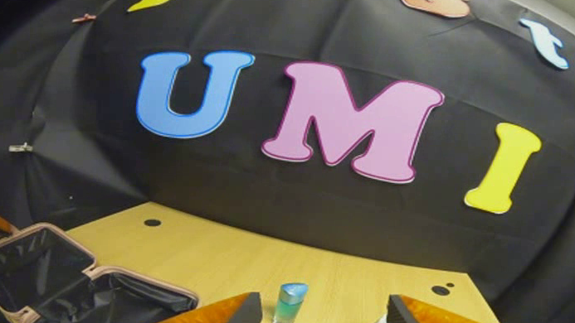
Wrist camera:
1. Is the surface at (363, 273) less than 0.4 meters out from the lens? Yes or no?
no
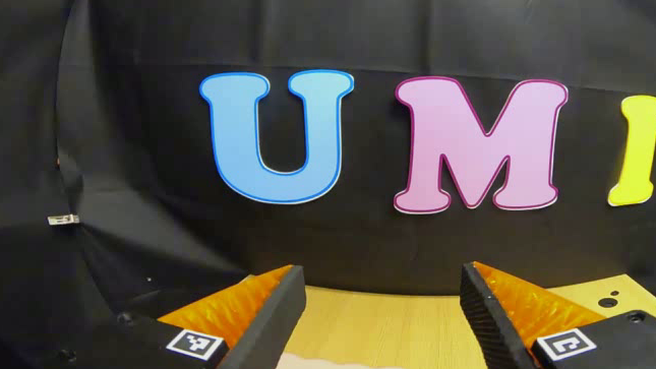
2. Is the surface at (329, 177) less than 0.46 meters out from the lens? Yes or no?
no
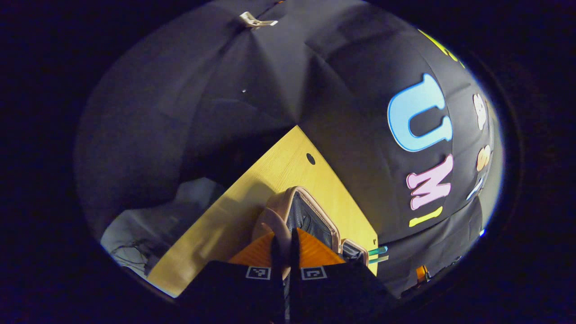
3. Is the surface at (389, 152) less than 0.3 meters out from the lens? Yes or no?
no
